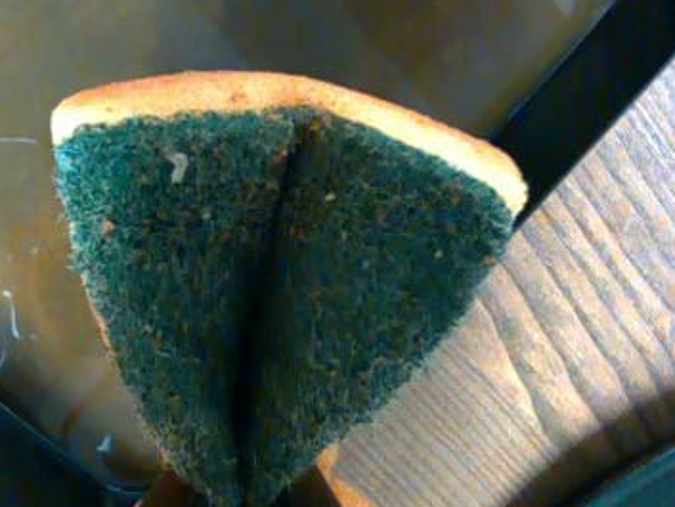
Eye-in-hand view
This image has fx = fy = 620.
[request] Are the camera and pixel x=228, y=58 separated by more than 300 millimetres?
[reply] no
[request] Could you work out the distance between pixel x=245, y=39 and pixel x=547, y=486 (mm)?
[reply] approximately 204 millimetres
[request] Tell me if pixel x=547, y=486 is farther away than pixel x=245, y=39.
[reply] yes
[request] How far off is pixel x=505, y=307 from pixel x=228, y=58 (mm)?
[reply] approximately 133 millimetres
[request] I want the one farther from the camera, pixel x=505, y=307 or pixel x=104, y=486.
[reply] pixel x=505, y=307
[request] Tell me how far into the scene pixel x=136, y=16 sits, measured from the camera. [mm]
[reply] approximately 170 millimetres
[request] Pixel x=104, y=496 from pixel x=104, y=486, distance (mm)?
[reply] approximately 4 millimetres
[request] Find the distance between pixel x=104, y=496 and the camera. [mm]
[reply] approximately 184 millimetres
